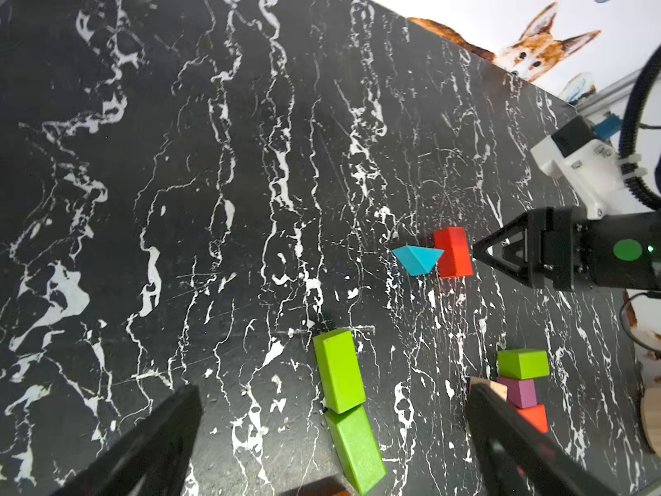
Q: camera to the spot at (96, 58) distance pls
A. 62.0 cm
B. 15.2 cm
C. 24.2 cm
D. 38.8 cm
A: C
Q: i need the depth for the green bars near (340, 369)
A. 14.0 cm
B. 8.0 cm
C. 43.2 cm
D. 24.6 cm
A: D
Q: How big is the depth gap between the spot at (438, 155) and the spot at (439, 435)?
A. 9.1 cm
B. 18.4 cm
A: A
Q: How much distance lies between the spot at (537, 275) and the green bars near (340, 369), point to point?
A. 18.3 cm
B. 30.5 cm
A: A
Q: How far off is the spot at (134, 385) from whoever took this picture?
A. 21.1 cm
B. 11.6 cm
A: A
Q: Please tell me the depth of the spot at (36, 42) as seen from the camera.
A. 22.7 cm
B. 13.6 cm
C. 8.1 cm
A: A
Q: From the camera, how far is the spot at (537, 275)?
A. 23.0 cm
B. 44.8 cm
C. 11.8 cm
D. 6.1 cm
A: A
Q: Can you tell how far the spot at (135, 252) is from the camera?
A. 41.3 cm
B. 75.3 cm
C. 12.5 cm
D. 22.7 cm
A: D
